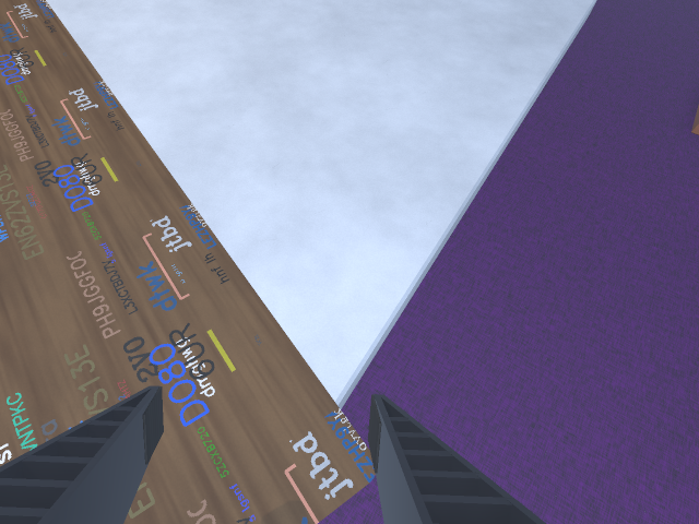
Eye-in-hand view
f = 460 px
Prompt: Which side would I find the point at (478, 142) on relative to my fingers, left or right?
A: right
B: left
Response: A

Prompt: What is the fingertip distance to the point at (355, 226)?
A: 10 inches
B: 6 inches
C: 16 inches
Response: B

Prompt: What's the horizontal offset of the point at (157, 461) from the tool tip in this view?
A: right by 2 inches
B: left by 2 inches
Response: B

